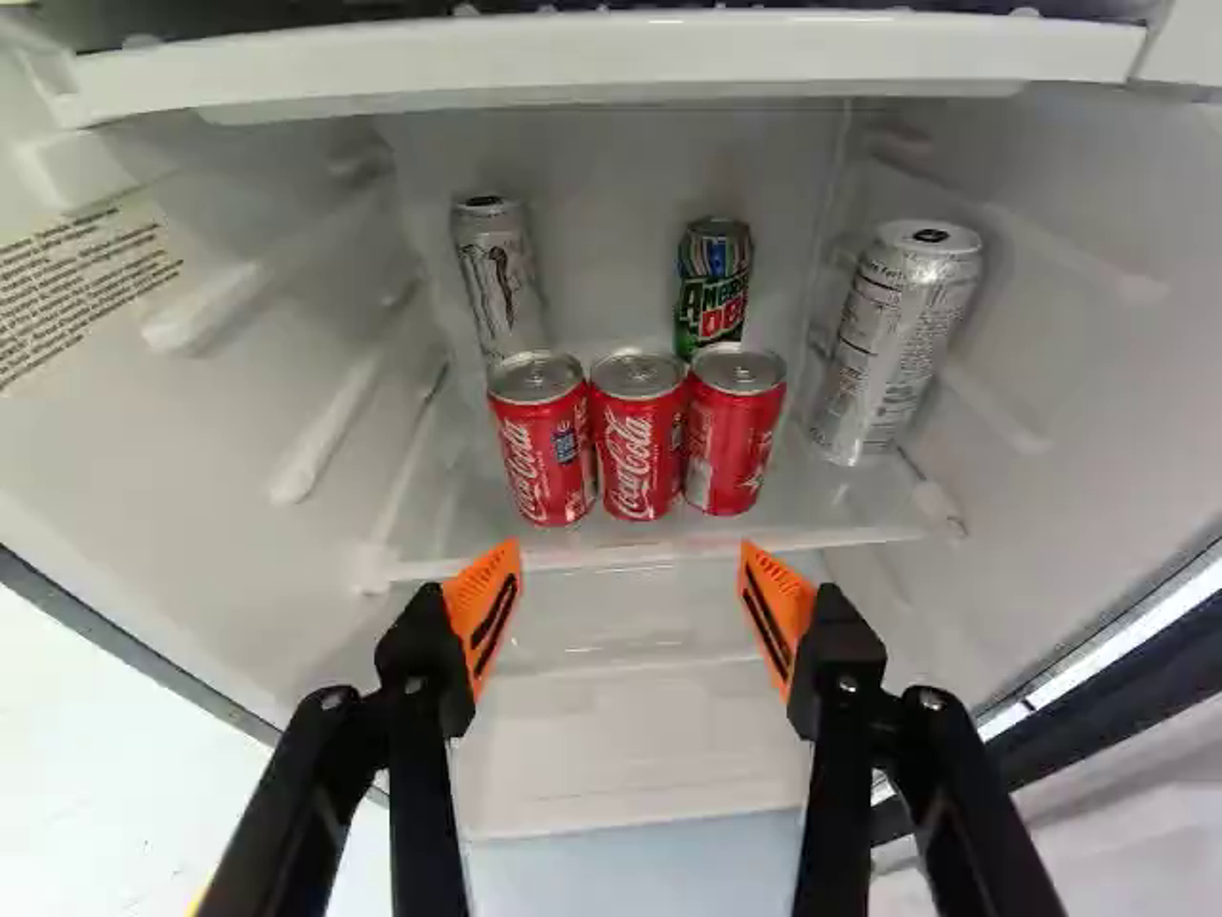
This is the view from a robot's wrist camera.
the tall silver can @ <919, 272> measured width: 6.5 cm
the green can @ <715, 249> distance from lens: 37.0 cm
